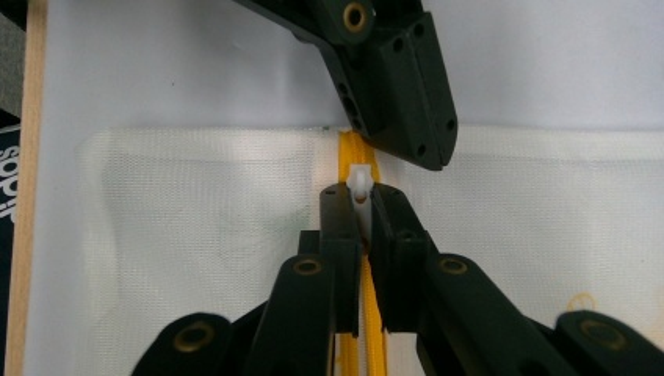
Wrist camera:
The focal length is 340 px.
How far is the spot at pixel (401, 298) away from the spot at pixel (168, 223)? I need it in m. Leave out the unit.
0.079
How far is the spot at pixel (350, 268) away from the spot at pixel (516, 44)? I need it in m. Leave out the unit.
0.106
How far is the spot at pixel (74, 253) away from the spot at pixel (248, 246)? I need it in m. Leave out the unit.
0.055
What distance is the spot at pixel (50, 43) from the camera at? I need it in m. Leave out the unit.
0.111
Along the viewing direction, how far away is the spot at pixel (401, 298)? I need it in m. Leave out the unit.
0.067
